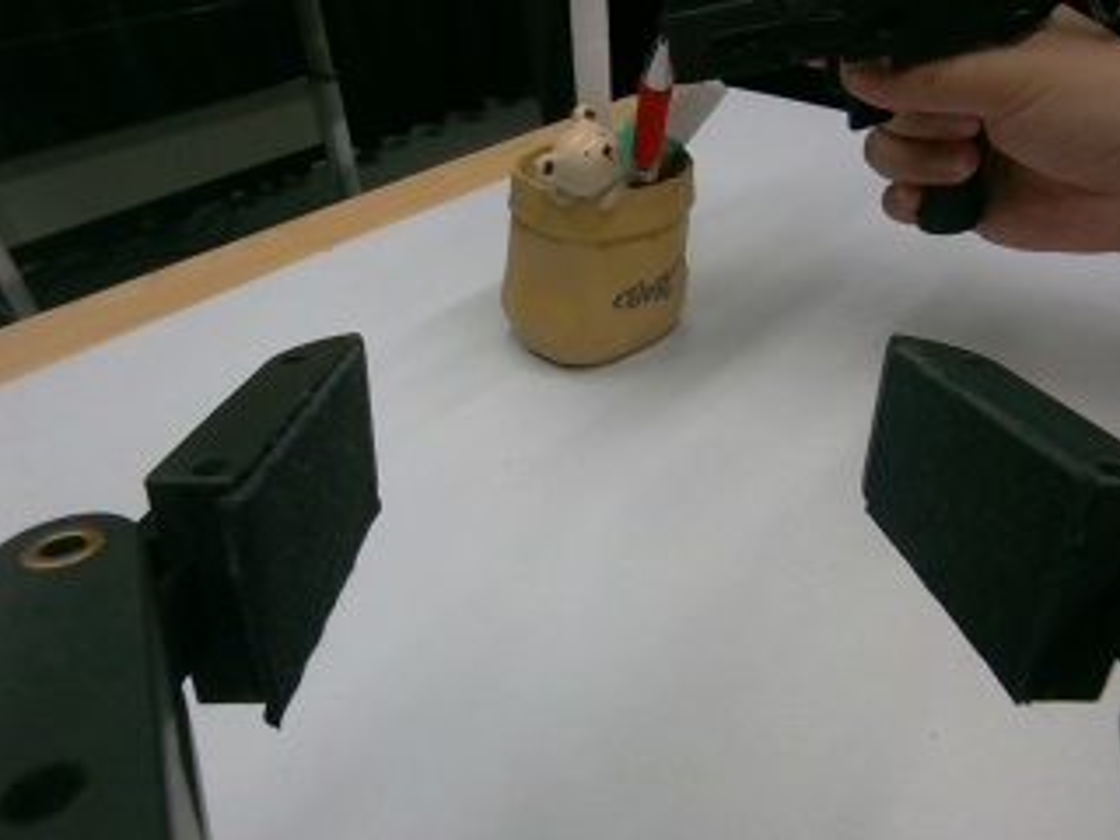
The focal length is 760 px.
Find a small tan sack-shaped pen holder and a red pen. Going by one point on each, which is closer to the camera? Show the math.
Small tan sack-shaped pen holder: at (600, 271), depth ~ 30.5 cm
Red pen: at (656, 85), depth ~ 25.2 cm
Compare the depths: 25.2 < 30.5
Closer to the camera: red pen
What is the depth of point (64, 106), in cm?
172.6
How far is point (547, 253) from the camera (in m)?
0.31
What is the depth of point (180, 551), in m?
0.07
